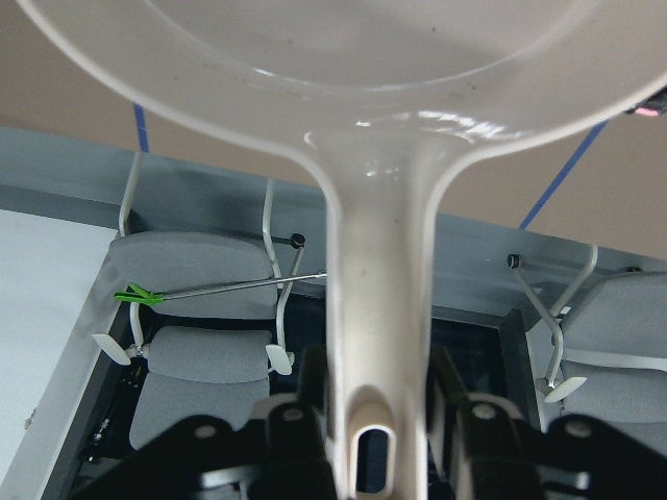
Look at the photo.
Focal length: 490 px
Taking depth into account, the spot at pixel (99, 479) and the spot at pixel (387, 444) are 0.09m apart.
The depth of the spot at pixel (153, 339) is 1.71m.
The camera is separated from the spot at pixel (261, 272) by 1.49m.
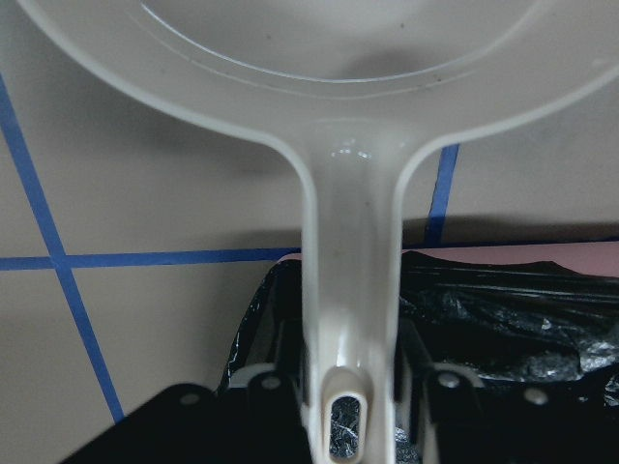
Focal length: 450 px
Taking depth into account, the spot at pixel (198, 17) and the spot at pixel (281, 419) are 0.15m apart.
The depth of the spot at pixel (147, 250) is 0.29m.
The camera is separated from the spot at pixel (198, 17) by 0.17m.
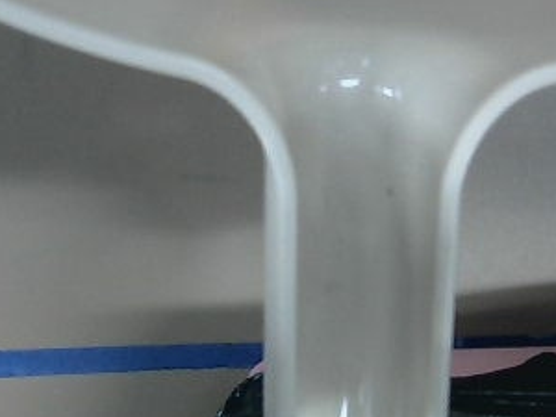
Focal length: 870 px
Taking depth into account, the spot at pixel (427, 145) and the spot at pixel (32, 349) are 0.15m apart.
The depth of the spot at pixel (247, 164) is 0.22m.
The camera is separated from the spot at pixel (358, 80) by 0.15m.
